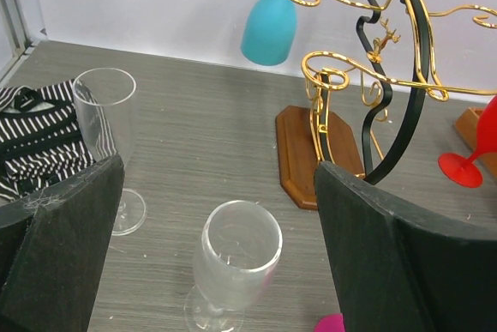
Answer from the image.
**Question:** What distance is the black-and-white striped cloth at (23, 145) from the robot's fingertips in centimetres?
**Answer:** 42.7 centimeters

